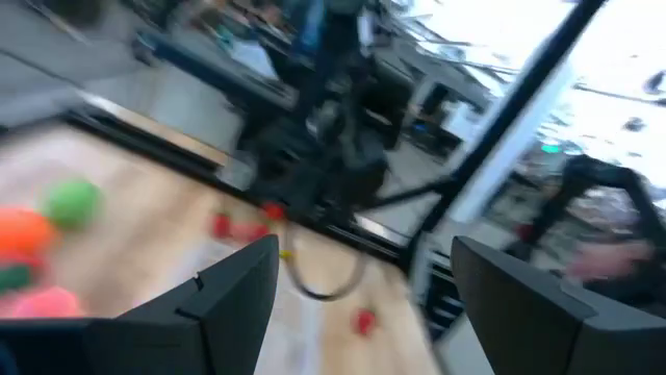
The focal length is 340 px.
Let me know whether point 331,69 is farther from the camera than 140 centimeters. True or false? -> False.
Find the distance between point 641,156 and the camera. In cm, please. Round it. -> ~308 centimeters.
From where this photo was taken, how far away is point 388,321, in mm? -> ~579 millimeters.
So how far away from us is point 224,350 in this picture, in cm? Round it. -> ~7 centimeters.
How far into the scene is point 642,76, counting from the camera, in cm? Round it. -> ~295 centimeters.
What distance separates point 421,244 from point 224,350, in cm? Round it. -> ~72 centimeters.
